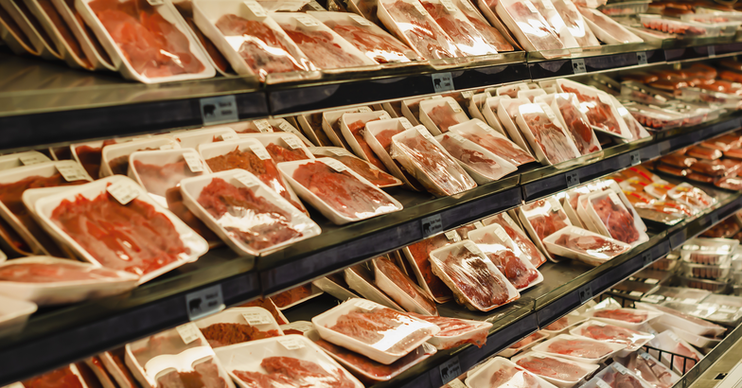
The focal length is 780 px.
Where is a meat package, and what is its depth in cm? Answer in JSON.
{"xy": [119, 227], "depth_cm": 94.7}
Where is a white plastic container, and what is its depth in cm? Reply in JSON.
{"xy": [129, 191], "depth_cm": 98.2}
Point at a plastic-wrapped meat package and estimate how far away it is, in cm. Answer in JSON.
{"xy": [367, 37], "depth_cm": 126.9}
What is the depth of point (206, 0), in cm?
105.4
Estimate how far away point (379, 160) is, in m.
1.35
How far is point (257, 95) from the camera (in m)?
0.94
